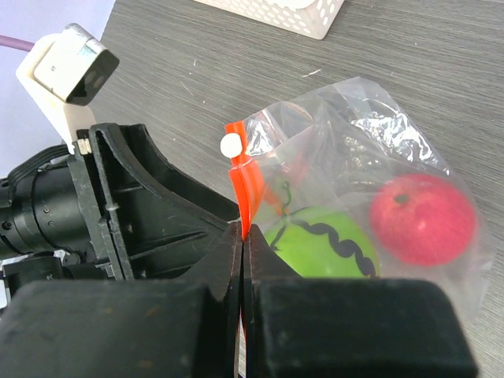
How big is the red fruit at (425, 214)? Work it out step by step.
Real size ≈ 8.9 cm
Edge pixels: (397, 257), (447, 182)
Size in pixels = √((447 - 397)² + (257 - 182)²) = 90 px
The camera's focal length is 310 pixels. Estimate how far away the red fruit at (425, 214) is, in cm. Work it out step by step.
Distance from the camera = focal length × real size / size in pixels = 310 × 8.9 / 90 = 30.7 cm
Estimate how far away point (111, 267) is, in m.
0.18
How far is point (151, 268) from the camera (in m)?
0.19
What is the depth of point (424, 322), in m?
0.03
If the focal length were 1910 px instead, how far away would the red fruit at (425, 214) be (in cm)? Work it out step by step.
Distance from the camera = focal length × real size / size in pixels = 1910 × 8.9 / 90 = 188.9 cm
